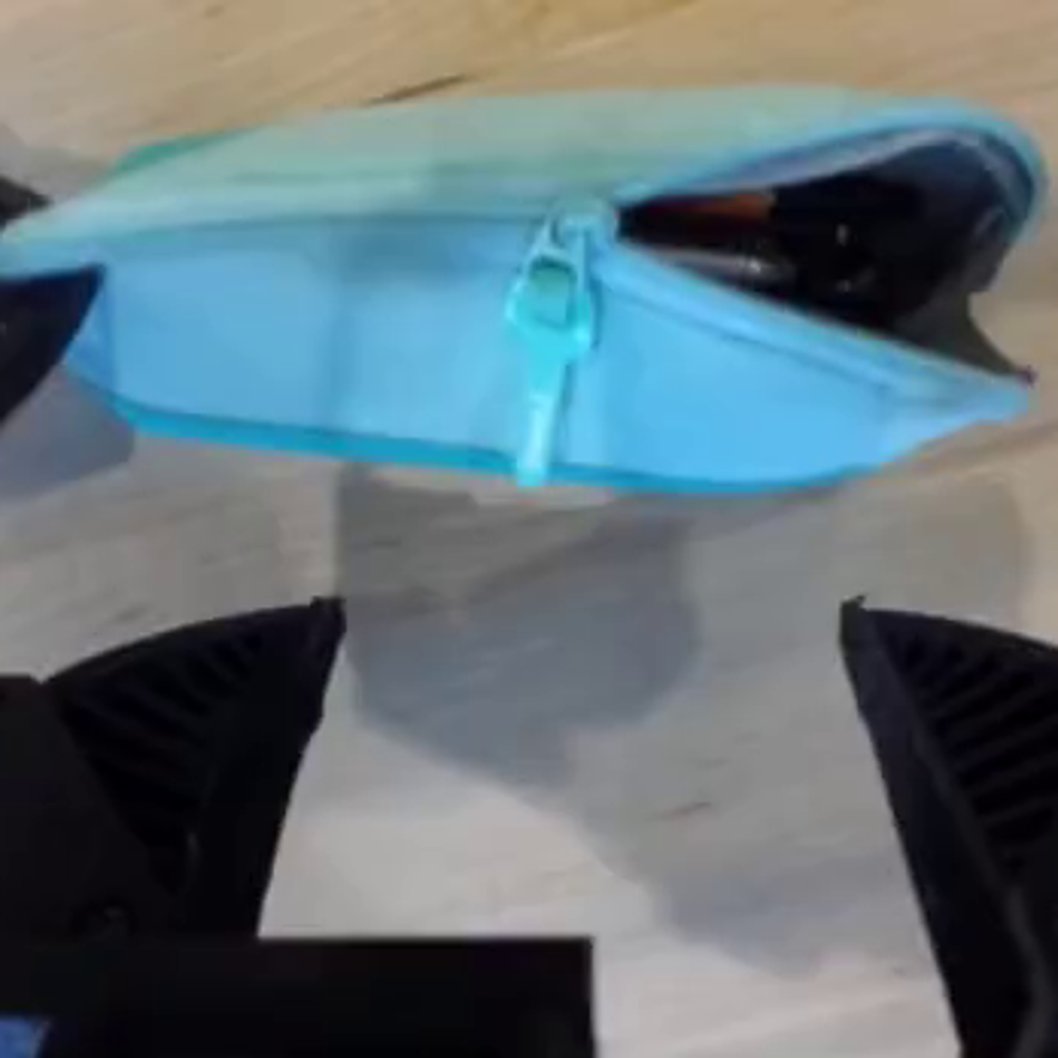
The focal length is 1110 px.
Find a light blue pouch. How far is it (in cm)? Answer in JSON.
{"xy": [387, 299], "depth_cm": 22.9}
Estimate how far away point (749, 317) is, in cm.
22.6
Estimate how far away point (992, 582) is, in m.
0.308
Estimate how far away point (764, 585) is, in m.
0.311
